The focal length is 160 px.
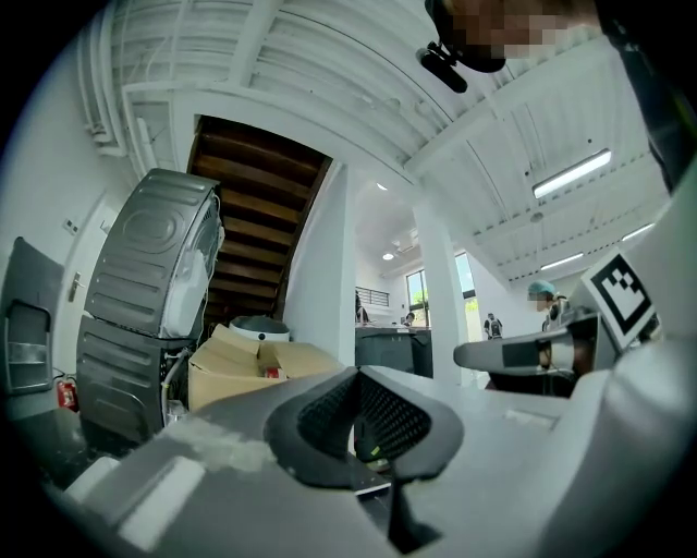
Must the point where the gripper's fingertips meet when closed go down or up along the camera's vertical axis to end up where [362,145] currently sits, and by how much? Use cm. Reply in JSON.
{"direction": "up", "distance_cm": 113.4}

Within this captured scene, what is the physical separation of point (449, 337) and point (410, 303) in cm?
591.6

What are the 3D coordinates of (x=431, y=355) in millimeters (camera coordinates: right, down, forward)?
(694, 636, 1276)

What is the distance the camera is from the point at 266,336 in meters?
1.146

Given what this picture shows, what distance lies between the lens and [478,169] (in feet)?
4.275

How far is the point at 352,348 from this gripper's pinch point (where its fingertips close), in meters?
0.740

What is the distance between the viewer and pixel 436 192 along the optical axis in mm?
1648

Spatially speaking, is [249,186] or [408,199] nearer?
[249,186]

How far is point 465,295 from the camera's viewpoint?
538.4 centimetres

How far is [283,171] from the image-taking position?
51.12 inches

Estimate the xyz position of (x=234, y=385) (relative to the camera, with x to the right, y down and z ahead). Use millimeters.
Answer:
(-308, 271, 337)

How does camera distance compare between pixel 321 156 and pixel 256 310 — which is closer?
pixel 321 156

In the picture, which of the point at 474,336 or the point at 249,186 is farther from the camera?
the point at 474,336

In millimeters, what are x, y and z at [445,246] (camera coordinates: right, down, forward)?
(807, -307, 1281)

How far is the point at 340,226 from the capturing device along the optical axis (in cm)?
106.3

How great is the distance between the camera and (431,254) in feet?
4.449

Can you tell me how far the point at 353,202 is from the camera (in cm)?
113.3

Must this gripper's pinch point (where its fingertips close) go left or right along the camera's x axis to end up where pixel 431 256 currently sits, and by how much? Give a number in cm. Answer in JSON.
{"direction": "right", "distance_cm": 69.4}

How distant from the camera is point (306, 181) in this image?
142.6 cm

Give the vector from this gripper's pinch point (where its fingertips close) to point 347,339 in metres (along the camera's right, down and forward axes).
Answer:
(-0.027, 0.232, 0.688)

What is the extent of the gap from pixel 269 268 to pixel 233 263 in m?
0.446

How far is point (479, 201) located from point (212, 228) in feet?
9.113

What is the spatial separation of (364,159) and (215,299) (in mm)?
2373

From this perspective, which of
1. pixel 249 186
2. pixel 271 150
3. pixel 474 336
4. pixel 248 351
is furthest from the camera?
pixel 474 336

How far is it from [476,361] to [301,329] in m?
1.382

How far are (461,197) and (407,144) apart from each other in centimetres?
101.8

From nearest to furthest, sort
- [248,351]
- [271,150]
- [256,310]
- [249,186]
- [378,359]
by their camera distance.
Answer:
[248,351], [378,359], [271,150], [249,186], [256,310]
